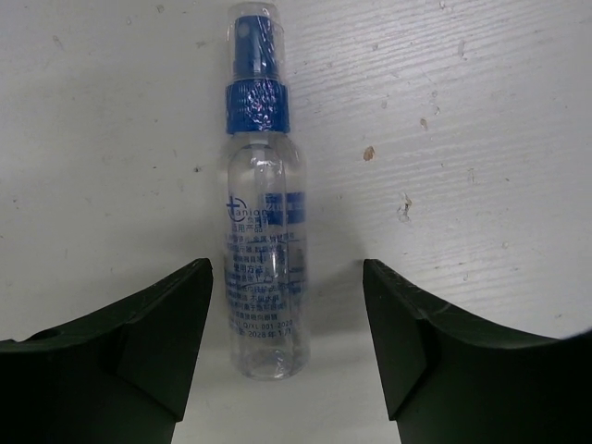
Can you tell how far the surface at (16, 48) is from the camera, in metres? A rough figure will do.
0.14
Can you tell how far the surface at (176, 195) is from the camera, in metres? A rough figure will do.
0.15
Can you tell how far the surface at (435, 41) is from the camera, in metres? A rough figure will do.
0.14
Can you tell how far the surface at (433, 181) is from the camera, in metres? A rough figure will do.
0.15
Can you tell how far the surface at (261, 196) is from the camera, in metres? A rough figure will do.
0.13
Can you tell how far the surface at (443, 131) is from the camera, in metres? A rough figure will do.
0.14
